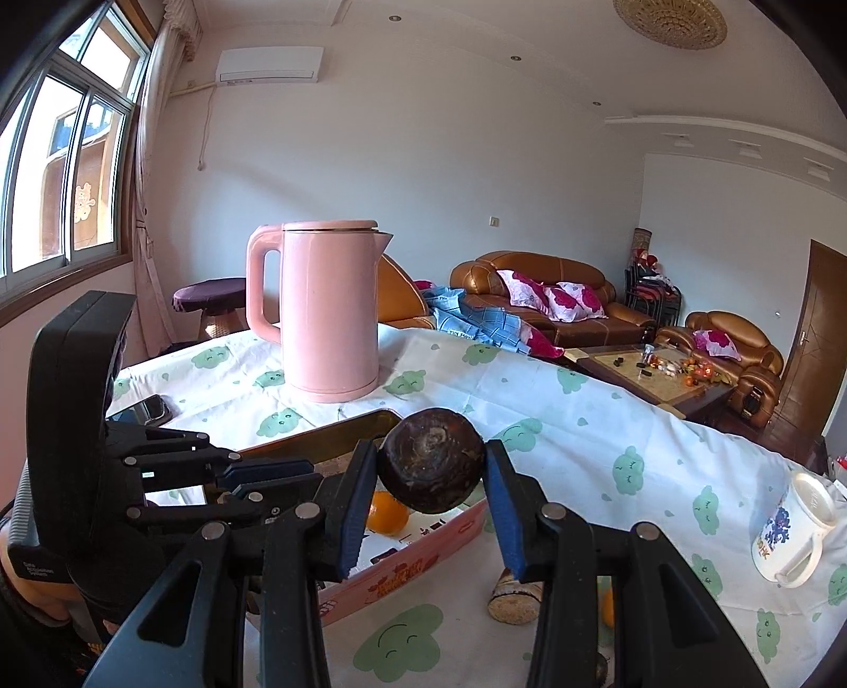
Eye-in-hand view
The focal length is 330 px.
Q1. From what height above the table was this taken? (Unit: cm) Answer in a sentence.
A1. The camera is 22.4 cm above the table.

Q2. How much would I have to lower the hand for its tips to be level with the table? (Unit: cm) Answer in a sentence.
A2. To bring its tips level with the table, the hand must descend 13.7 cm.

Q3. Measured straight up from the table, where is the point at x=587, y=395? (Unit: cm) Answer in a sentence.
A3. Measured up from the table, the point at x=587, y=395 is at 4.9 cm.

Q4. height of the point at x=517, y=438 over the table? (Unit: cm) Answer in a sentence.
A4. Measured up from the table, the point at x=517, y=438 is at 0.0 cm.

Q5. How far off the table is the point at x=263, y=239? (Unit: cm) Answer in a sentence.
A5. Relative to the table, the height of the point at x=263, y=239 is 20.0 cm.

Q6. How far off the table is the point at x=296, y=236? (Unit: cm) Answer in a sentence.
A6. Relative to the table, the height of the point at x=296, y=236 is 20.4 cm.

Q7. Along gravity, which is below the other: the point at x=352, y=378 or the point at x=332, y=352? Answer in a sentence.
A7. The one that's lower is the point at x=352, y=378.

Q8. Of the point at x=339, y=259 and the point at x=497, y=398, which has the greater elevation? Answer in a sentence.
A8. Of the point at x=339, y=259 and the point at x=497, y=398, the point at x=339, y=259 is higher.

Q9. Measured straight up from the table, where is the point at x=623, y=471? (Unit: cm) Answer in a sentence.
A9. The point at x=623, y=471 is 0.0 cm above the table.

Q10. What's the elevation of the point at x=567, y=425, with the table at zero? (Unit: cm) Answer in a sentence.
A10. Measured up from the table, the point at x=567, y=425 is at 1.8 cm.

